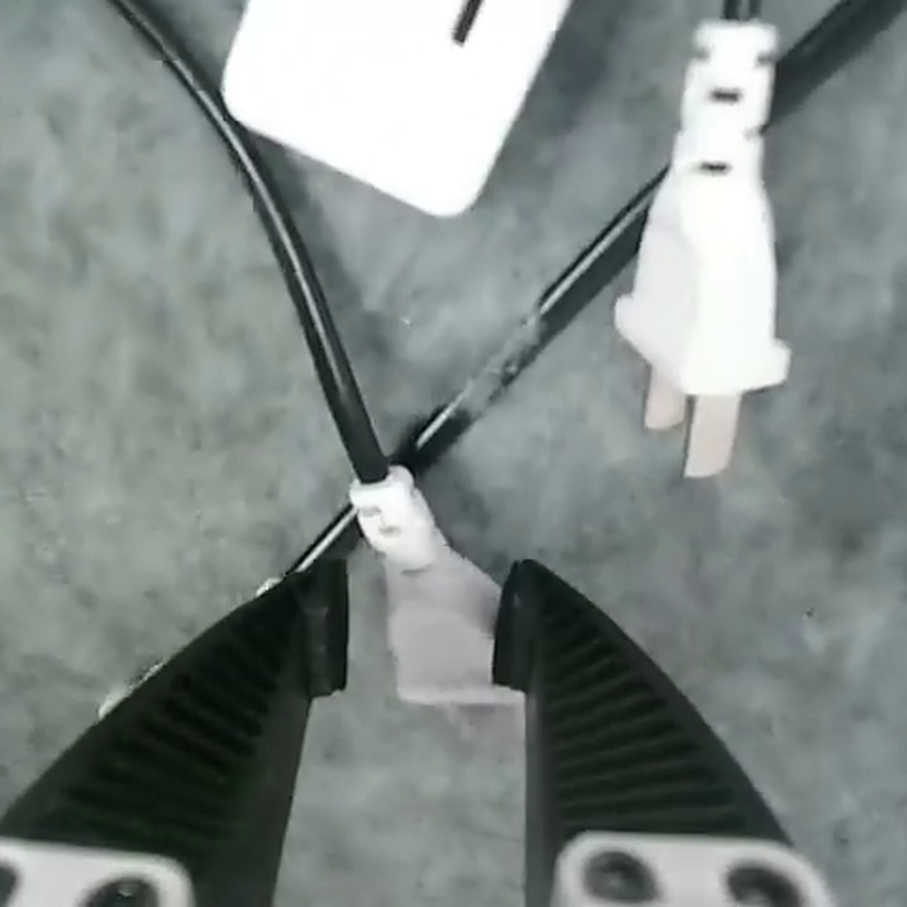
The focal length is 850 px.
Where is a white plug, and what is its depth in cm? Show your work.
Location: (443, 645)
Edge pixels: (388, 601), (489, 577)
Apparent span = √((489 - 388)² + (601 - 577)²) = 104 px
Actual span ≈ 1.7 cm
Distance = focal length · actual span / apparent span = 850 · 1.7 / 104 = 13.9 cm
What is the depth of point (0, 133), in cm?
11.4
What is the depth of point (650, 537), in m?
0.140
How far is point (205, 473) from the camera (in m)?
0.133
